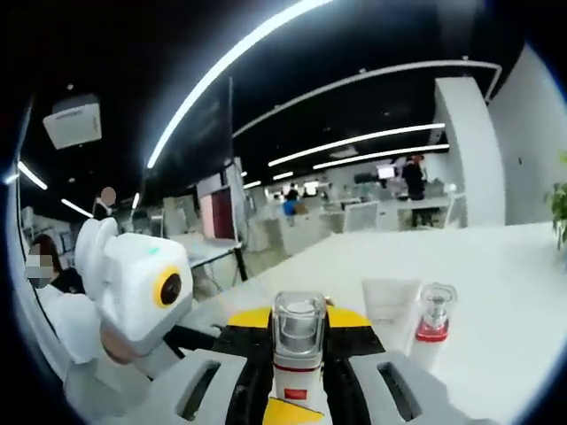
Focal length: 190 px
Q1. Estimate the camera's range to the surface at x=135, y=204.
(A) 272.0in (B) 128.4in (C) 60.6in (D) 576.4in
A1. B

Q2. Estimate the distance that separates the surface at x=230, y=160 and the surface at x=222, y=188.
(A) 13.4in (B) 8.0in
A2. B

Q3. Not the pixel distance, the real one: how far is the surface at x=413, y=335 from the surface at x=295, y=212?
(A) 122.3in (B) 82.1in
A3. A

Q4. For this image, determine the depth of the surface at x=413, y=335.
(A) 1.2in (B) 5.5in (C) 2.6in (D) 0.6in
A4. B

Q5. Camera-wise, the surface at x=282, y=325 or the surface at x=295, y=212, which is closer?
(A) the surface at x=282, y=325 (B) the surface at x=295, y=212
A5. A

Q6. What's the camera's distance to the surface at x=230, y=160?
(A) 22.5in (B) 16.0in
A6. A

